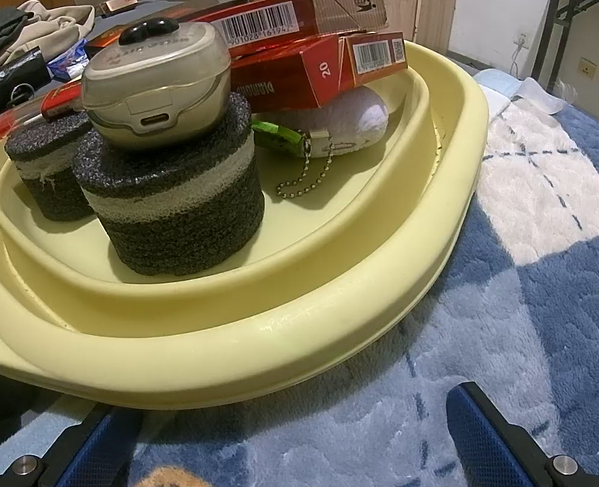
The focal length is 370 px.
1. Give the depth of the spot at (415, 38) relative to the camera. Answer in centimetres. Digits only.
152.2
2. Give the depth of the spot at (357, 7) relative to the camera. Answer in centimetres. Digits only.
15.1
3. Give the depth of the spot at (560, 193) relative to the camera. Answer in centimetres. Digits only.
15.9
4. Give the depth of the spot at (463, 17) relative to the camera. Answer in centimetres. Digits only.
162.9
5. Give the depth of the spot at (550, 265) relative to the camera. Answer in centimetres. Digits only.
13.1
